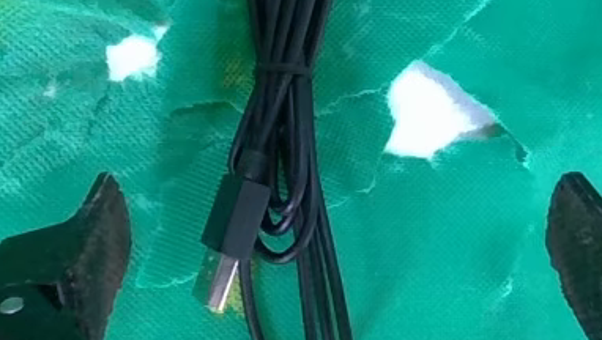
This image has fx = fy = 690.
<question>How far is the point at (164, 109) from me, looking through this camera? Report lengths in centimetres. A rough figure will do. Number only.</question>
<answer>17</answer>
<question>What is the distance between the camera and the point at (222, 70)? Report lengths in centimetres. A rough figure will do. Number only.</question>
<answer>17</answer>
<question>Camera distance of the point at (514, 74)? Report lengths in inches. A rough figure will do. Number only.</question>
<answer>8</answer>
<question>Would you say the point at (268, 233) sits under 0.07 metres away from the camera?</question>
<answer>nope</answer>
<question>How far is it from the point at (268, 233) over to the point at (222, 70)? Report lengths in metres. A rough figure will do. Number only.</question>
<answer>0.04</answer>
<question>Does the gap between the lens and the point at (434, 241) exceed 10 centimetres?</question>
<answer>yep</answer>
